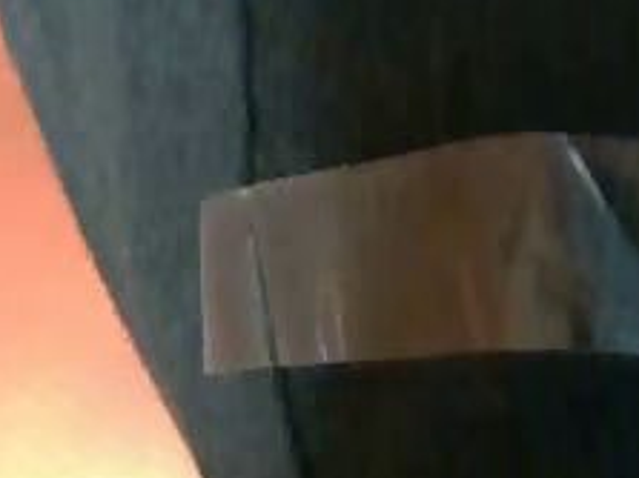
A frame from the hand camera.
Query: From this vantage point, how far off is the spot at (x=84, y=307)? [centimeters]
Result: 28.5 centimeters
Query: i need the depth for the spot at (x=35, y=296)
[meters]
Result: 0.286 meters
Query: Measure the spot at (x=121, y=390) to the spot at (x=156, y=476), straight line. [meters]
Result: 0.027 meters
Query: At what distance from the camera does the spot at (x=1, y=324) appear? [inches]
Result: 11.2 inches
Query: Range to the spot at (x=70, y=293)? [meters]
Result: 0.286 meters
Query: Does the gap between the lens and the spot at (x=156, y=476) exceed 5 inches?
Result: yes
